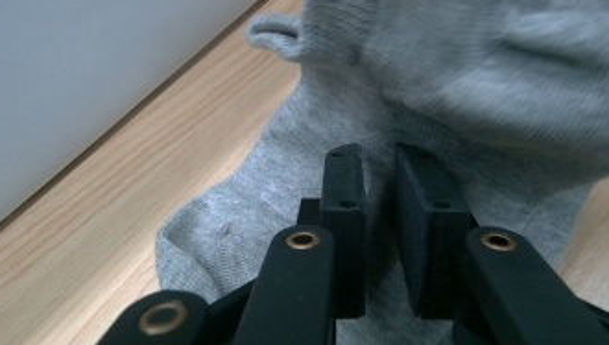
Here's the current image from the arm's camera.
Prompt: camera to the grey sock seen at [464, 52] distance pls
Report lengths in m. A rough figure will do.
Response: 0.06 m

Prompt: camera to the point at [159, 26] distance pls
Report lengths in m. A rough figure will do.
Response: 0.14 m

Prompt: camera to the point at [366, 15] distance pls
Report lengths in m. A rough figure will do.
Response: 0.07 m

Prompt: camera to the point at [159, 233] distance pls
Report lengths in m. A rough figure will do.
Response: 0.12 m

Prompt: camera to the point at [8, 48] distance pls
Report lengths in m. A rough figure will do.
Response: 0.11 m

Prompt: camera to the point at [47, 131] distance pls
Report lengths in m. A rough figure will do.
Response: 0.14 m

